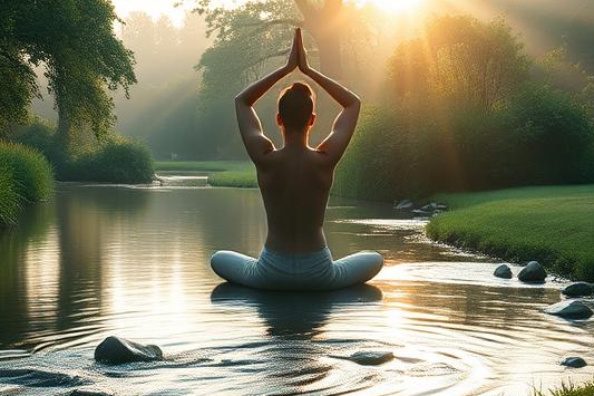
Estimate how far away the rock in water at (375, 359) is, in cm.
683.6
